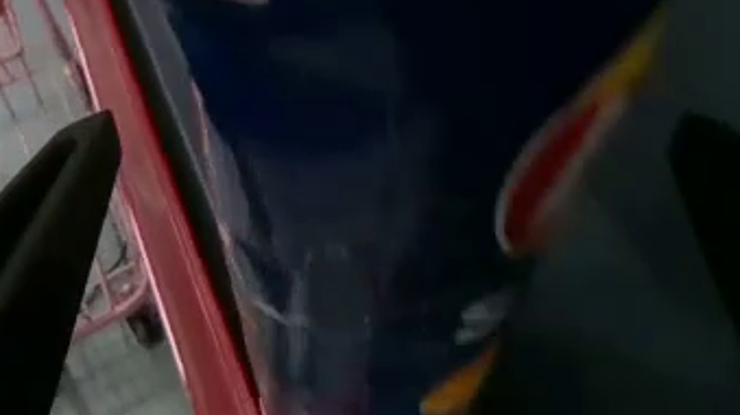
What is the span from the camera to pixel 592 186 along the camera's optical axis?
27.7 centimetres

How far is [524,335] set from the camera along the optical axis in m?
0.243

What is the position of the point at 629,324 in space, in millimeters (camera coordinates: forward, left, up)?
(246, -86, -38)

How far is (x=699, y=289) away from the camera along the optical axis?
254mm

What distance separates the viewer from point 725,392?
9.26 inches

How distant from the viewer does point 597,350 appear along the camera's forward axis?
0.789 feet

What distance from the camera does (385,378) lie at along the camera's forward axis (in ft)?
0.463

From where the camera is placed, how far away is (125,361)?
114.6 cm

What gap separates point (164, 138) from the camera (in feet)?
0.949

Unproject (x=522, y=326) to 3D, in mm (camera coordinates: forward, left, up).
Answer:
(244, -51, -39)

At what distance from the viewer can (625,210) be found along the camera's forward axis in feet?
0.887

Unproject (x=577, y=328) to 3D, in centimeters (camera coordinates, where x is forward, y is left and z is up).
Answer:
(24.4, -6.8, -4.0)
